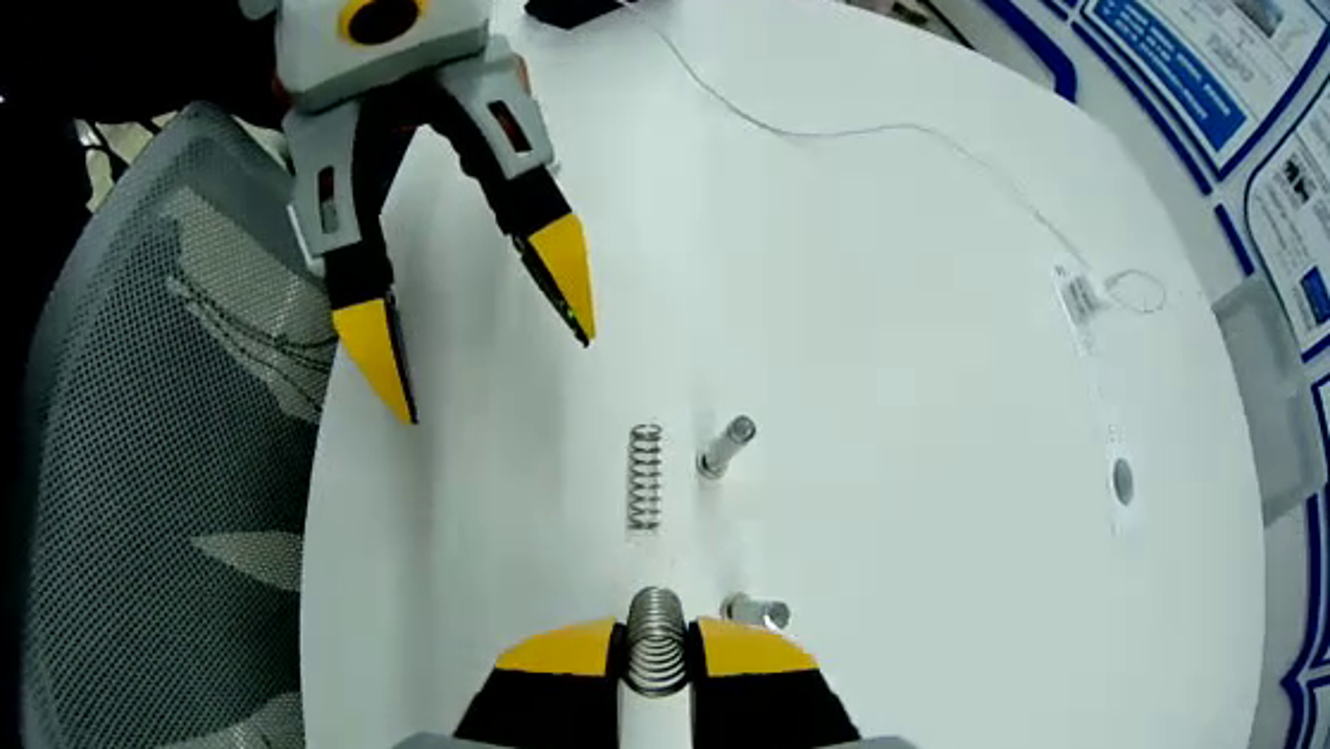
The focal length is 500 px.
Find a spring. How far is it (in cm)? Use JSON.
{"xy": [644, 444], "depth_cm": 25.5}
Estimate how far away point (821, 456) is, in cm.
26.6
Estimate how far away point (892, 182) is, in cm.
36.9
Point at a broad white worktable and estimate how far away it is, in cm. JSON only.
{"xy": [809, 330], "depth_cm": 29.7}
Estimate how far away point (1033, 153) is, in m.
0.456
